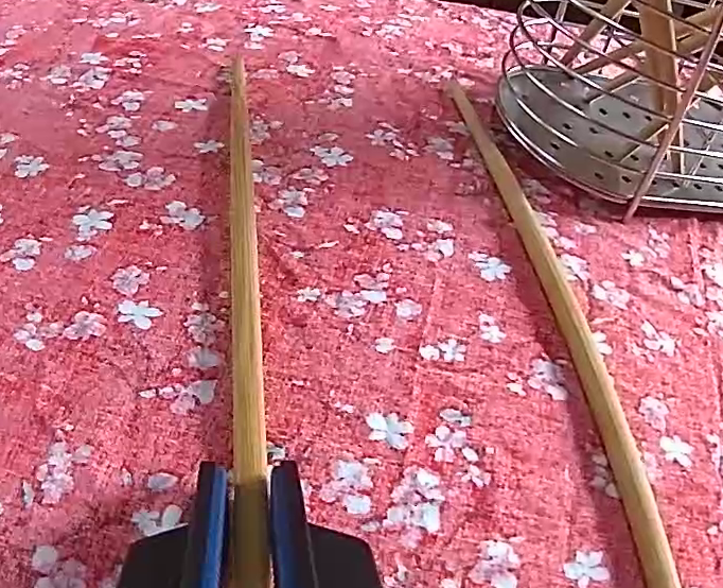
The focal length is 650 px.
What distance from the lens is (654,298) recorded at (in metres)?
0.193

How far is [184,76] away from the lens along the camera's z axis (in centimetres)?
22.8

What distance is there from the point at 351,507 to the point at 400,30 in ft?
0.737

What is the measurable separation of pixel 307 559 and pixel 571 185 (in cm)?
17.9

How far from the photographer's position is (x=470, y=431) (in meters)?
0.148

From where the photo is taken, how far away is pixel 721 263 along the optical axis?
21.5 centimetres

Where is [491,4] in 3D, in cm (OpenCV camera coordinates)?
(31.4, -65.0, 137.0)

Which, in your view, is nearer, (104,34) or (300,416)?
(300,416)

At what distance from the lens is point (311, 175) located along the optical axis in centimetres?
20.1

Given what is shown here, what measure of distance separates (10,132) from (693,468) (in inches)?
9.17

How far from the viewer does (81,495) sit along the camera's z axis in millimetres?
120

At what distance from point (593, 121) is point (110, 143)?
0.575ft

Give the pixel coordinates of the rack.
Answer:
(695, 53)

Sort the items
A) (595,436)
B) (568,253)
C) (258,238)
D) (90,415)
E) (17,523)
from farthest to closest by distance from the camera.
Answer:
(568,253), (258,238), (595,436), (90,415), (17,523)

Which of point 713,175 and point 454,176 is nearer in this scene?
point 454,176

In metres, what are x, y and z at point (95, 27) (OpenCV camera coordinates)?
(-0.110, -0.117, 0.248)

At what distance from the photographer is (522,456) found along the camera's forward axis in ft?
0.481

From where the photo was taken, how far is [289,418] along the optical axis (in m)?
0.143
